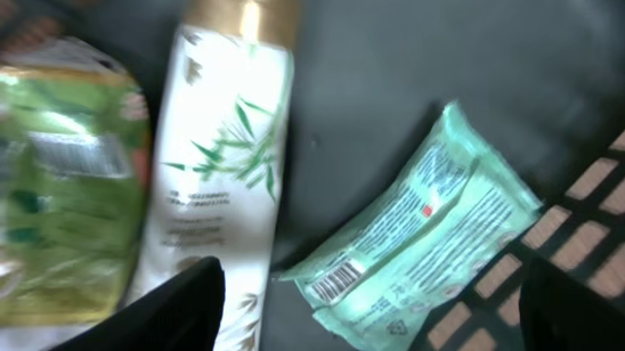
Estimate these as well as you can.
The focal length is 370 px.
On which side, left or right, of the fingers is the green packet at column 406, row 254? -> Right.
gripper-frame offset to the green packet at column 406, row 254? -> Right 20 mm, down 55 mm, forward 69 mm.
